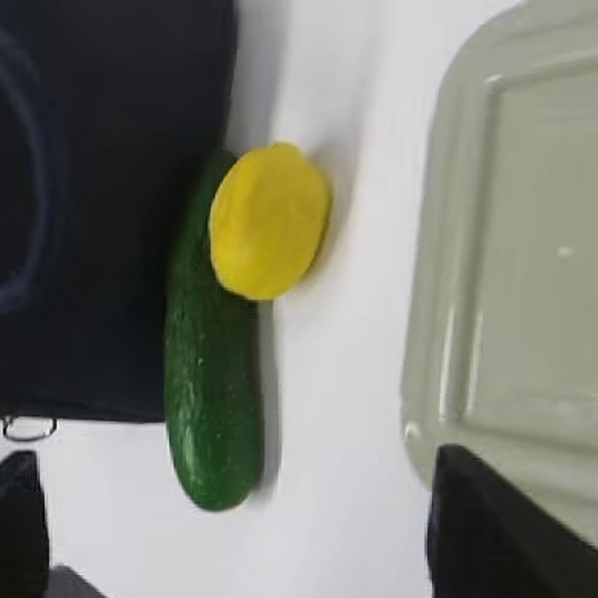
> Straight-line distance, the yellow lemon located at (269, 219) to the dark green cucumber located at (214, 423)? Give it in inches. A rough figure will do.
4 in
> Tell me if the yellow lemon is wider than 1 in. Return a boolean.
True
